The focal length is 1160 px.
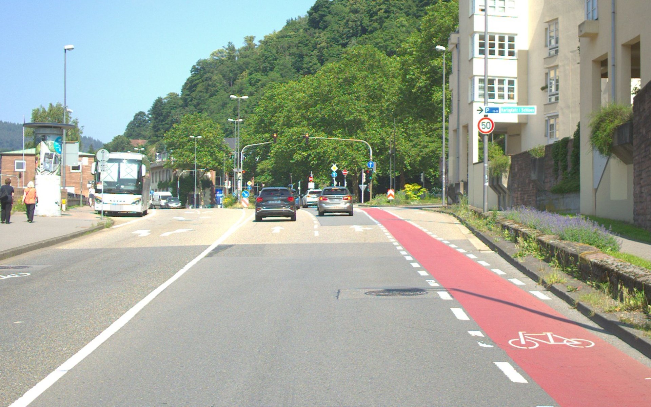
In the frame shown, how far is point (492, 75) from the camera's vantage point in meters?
71.3

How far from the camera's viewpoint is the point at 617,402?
26.9 feet

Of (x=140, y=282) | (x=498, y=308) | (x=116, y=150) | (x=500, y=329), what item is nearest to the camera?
(x=500, y=329)

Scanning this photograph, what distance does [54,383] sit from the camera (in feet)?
29.6

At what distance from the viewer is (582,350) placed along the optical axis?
10697 mm

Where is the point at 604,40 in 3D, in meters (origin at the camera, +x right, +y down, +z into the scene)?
(10.36, -5.83, 42.89)

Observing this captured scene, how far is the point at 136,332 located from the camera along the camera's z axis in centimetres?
1196

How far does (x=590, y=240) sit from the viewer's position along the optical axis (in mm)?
19261

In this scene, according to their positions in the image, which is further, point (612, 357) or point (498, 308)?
point (498, 308)

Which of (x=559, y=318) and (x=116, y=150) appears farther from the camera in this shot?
(x=116, y=150)

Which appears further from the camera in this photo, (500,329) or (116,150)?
(116,150)

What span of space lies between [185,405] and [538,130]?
2584 inches

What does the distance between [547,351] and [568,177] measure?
42.0 m

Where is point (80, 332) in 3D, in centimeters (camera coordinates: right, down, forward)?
(-253, 138, 1211)

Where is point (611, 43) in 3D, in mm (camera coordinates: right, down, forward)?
(10354, -5579, 41796)

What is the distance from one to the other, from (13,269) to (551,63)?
53.2 meters

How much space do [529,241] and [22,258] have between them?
36.0ft

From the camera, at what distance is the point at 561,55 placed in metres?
67.1

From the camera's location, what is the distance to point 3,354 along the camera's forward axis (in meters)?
10.6

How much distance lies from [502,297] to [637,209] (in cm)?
2139

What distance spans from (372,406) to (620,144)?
28.2 metres

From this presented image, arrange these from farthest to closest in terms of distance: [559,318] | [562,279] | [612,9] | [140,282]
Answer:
[612,9] → [140,282] → [562,279] → [559,318]

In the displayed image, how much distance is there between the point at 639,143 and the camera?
1305 inches
